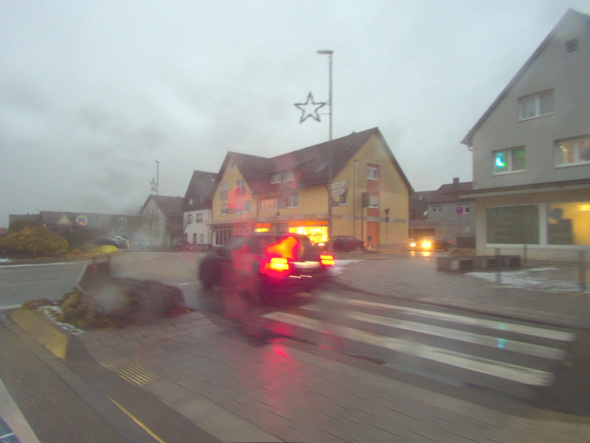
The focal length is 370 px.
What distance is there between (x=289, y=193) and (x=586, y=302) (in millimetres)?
31825

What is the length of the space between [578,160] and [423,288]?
15.9m

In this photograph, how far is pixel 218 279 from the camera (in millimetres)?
8470

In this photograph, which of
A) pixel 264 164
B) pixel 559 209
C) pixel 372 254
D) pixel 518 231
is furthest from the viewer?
pixel 264 164

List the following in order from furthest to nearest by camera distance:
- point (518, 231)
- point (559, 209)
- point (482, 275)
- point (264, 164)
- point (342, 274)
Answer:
point (264, 164)
point (518, 231)
point (559, 209)
point (482, 275)
point (342, 274)

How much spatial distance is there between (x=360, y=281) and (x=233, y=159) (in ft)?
128

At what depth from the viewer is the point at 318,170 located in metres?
36.9

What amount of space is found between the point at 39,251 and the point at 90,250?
12.5 ft

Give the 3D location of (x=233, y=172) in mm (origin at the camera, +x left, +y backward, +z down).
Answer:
(8131, -47578, -6246)

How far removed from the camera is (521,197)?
21.5 metres

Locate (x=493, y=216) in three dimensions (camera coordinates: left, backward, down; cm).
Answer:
(-1164, -2262, -31)

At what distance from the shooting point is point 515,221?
21.7 m

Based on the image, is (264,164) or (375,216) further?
(264,164)

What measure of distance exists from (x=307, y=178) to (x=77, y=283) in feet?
94.8

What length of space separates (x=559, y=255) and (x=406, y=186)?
72.3 feet

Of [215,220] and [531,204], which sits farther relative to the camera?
[215,220]

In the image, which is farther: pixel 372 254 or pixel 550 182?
pixel 372 254

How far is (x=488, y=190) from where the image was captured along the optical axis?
71.2ft

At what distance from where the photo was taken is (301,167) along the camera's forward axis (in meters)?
39.0

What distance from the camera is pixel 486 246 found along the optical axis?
22806mm

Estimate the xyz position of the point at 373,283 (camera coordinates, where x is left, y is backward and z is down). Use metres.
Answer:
(-2.06, -9.90, 1.59)

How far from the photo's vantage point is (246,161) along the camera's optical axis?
157ft

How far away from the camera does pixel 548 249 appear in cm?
2040
